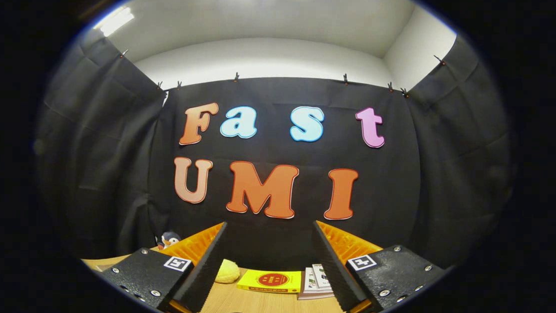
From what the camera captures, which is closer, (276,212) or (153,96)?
(276,212)

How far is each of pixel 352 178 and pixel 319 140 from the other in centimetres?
30.7

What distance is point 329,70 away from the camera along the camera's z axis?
57.15 inches

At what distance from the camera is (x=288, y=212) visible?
0.81m

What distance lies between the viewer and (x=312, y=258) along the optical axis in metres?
0.72

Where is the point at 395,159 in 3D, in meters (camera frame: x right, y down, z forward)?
(0.722, 0.024, 0.828)

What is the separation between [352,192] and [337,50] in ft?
6.43

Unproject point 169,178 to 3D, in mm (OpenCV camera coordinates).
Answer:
(-759, 177, 969)

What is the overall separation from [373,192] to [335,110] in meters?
0.61

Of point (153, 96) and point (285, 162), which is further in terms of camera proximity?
point (153, 96)

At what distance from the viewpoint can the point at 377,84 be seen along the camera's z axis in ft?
4.63

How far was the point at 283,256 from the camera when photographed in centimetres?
74.3

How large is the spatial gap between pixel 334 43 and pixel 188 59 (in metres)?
1.99

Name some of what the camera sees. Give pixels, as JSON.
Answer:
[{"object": "table", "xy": [258, 310]}]

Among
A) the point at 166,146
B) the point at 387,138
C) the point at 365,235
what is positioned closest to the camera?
the point at 365,235

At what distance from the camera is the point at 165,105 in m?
1.14

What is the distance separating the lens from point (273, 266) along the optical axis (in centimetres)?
72.6

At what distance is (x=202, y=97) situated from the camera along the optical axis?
3.675 feet
